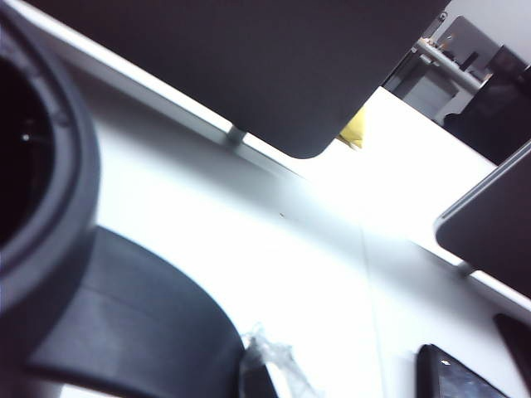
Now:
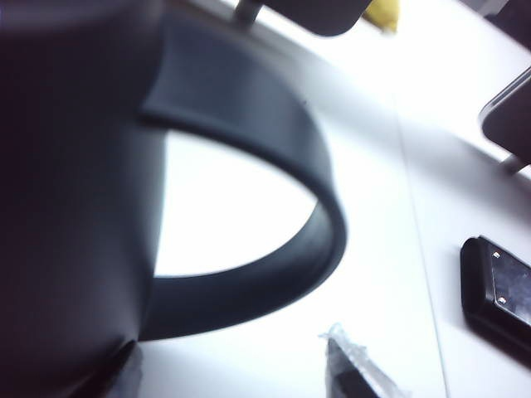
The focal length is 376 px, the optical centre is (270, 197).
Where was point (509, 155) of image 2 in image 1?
[461, 261]
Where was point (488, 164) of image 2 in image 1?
[442, 269]
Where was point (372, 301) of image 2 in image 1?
out of view
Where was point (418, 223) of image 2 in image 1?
[377, 329]
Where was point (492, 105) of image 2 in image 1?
[443, 218]
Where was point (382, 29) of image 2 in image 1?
[350, 146]
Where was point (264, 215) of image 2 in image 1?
[240, 326]
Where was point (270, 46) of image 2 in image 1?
[253, 165]
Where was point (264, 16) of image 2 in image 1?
[249, 140]
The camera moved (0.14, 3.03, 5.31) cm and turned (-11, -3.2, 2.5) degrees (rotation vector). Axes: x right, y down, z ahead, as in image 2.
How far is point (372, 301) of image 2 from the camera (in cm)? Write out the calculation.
Same point in image 1: out of view, so can't triangulate
Depth by eye ≈ 25.9 cm
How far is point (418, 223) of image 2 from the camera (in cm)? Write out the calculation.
Same point in image 1: (377, 329)
Lens distortion: small
Corrected for the turn = (377, 329) rotated by (11, 3.2, -2.5) degrees = (399, 249)
Disparity in y = 249 - 223 = 26 px
Pixels from centre = 249 - 197 = 52 px
Depth = (focal length × move down - pixels from centre × move ahead) / disparity = (376 × 3.03 - 52 × 5.31) / 26 = (1139.28 - 276.12) / 26 = 863.16 / 26 = 33.2 cm
